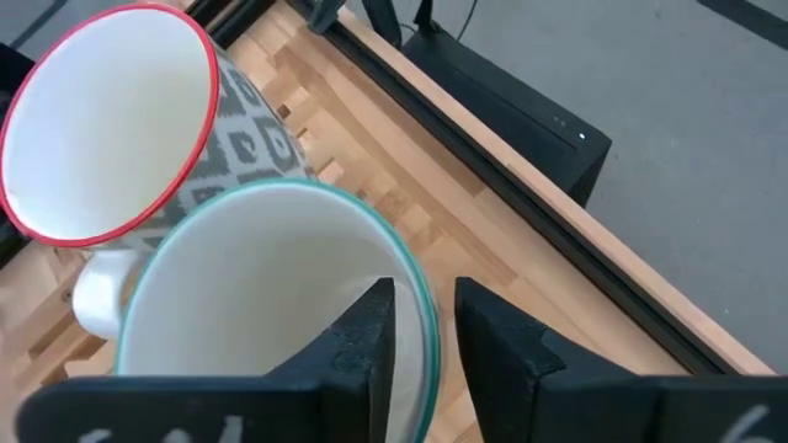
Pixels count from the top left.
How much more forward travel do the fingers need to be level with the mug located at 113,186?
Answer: Approx. 2.8 cm.
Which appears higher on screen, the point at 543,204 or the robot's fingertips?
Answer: The point at 543,204.
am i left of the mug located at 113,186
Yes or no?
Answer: No.
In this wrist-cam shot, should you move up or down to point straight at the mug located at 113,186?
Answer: Up.
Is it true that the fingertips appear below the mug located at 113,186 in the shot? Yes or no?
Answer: Yes.
